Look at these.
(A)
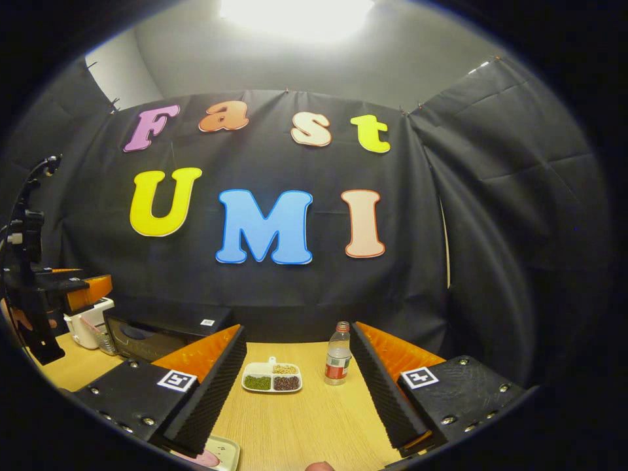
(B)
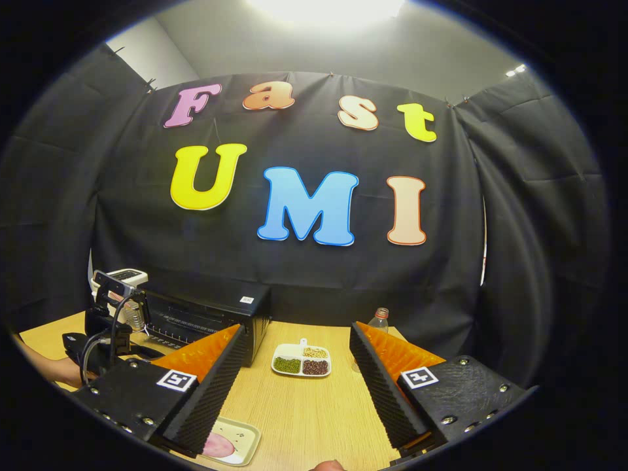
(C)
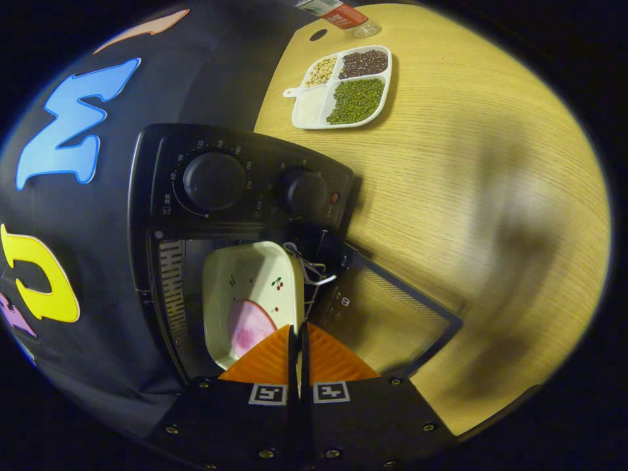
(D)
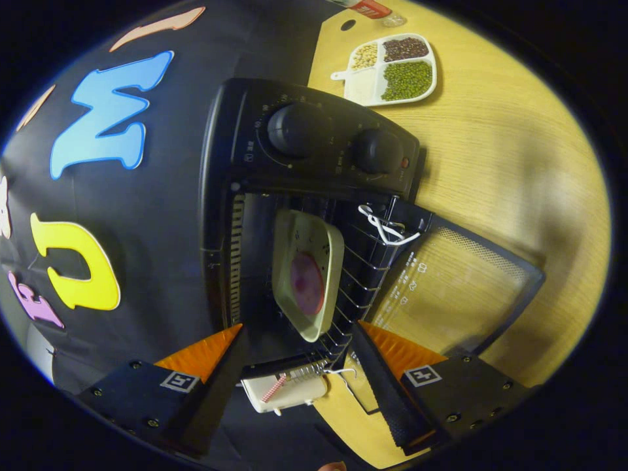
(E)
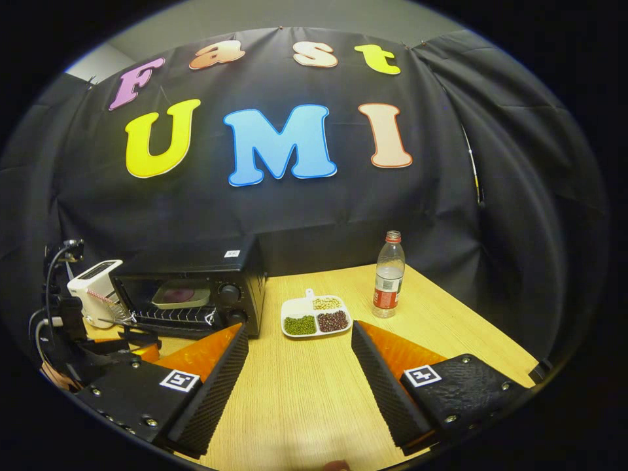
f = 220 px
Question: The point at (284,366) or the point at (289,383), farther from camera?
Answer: point at (284,366)

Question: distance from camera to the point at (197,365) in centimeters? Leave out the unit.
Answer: 8

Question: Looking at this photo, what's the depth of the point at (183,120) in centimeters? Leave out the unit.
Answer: 51

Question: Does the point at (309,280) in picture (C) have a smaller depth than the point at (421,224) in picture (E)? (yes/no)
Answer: Yes.

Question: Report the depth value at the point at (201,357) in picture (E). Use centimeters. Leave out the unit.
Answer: 9

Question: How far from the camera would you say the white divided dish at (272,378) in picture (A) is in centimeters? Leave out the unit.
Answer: 42

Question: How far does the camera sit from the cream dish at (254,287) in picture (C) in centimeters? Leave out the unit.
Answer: 16

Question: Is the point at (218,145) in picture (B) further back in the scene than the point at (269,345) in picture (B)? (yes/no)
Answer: Yes.

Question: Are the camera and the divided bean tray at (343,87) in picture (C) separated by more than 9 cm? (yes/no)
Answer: Yes.

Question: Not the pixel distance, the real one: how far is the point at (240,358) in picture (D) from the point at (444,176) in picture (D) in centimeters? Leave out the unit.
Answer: 24

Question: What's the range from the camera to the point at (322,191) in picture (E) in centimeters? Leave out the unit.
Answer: 65

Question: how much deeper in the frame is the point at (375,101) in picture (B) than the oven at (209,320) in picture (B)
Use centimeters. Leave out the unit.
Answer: 45

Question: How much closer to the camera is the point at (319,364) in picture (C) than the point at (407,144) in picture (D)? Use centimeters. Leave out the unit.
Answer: 7

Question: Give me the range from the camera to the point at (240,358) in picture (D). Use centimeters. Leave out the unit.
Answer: 11

